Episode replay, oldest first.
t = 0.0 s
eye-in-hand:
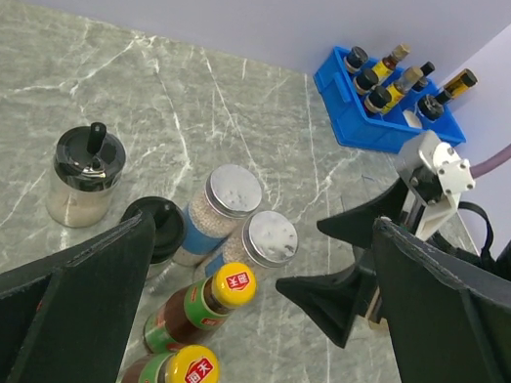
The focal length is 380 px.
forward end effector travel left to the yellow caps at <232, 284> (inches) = 1.5
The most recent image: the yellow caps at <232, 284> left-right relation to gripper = left
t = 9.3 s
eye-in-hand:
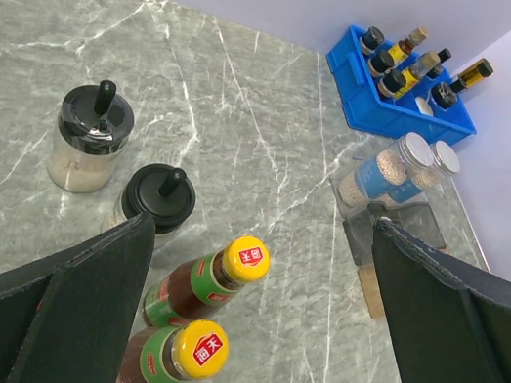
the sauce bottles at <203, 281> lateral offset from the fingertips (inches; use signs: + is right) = -2.0
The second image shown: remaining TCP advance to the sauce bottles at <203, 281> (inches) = 1.7
